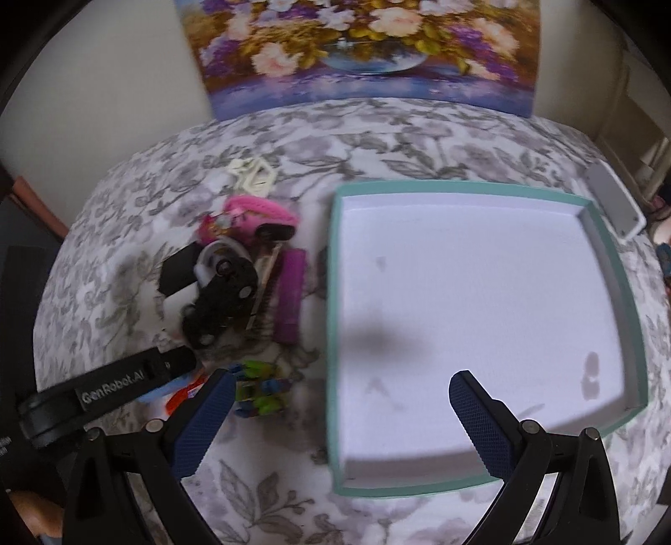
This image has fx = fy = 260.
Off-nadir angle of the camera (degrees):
30
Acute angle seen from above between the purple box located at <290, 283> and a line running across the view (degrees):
88
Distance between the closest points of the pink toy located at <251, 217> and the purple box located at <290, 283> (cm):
1.0
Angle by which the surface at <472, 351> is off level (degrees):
0
